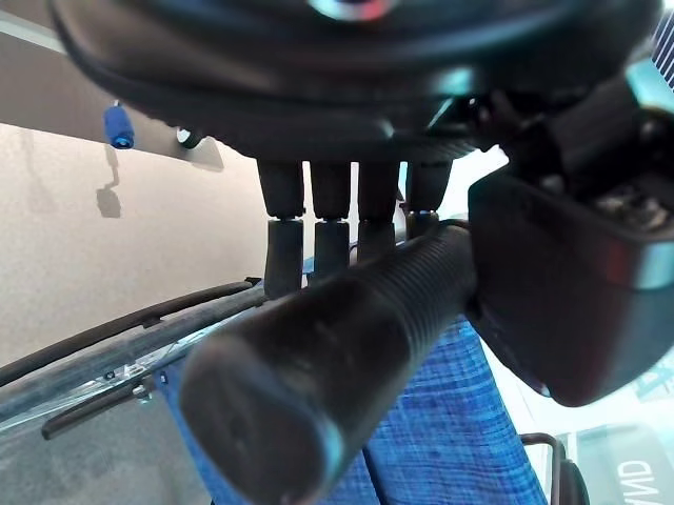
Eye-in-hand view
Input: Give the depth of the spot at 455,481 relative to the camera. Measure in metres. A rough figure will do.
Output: roughly 0.37 m
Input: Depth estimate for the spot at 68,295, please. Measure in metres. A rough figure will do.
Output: roughly 0.55 m
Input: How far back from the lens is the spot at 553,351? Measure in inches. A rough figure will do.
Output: roughly 3 in
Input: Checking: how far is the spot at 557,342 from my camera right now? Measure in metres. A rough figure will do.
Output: roughly 0.07 m
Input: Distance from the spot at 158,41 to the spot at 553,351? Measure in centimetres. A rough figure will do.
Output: roughly 9 cm
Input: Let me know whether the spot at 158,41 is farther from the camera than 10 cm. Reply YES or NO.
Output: NO
